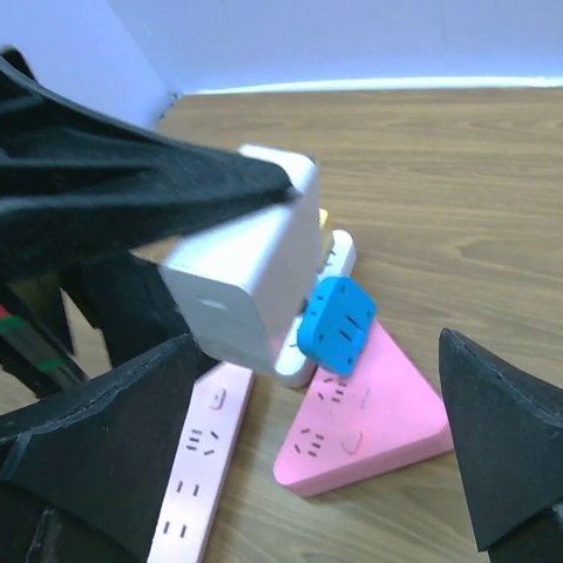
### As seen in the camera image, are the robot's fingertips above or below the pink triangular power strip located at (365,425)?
above

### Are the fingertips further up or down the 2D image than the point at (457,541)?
up

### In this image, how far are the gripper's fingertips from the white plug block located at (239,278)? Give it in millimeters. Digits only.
36

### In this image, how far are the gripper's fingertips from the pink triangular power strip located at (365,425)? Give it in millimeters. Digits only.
192

